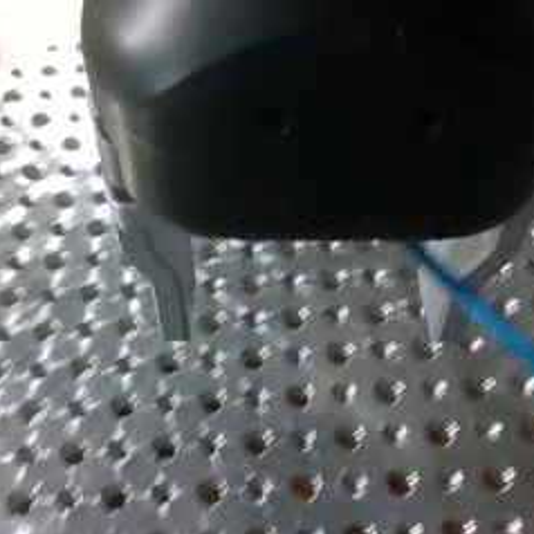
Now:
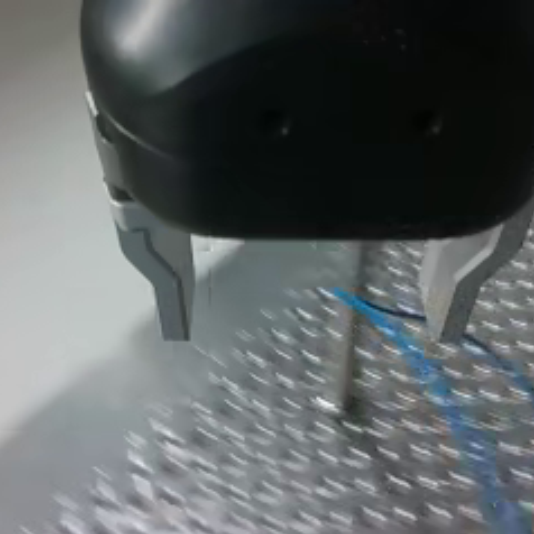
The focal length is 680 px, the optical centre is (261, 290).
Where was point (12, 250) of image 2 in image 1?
out of view
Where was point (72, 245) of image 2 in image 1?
out of view
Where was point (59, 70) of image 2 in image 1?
out of view
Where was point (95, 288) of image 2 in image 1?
out of view
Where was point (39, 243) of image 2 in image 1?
out of view
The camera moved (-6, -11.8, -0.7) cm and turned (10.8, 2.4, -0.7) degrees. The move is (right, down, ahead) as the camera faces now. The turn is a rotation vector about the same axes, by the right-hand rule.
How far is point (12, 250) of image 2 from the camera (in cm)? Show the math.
Same point in image 1: out of view, so can't triangulate
Estimated depth ≈ 40.8 cm
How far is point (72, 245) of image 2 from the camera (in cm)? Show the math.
Same point in image 1: out of view, so can't triangulate
Estimated depth ≈ 41.1 cm
